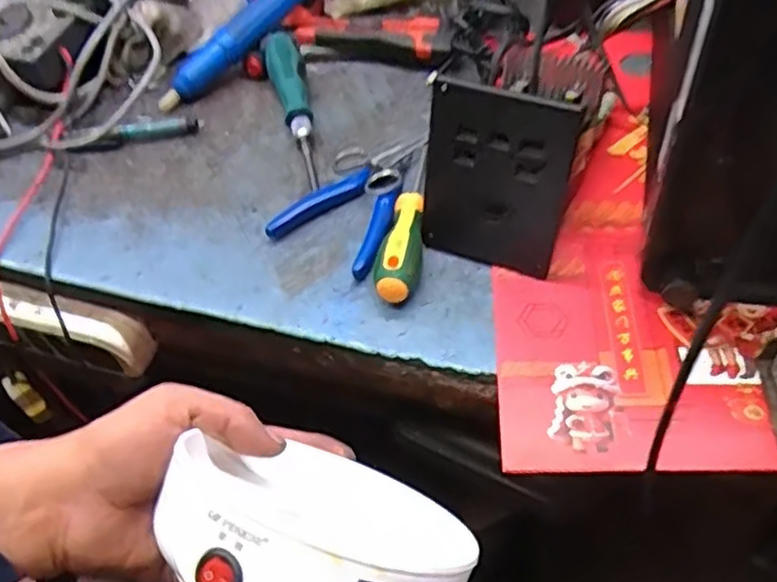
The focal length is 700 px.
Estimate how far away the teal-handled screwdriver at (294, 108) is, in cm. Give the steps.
Edges: (267, 35), (318, 187)
Physical span across the view ≈ 12.8 cm
Apparent span = √((318 − 267)² + (187 − 35)²) = 160 px
Distance from the camera = focal length × physical span ÷ apparent span = 700 × 12.8 ÷ 160 = 56.0 cm
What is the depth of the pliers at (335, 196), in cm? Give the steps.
Edges: (264, 230), (424, 142)
Physical span across the view ≈ 13.1 cm
Apparent span = √((424 − 264)² + (230 − 142)²) = 183 px
Distance from the camera = focal length × physical span ÷ apparent span = 700 × 13.1 ÷ 183 = 50.1 cm
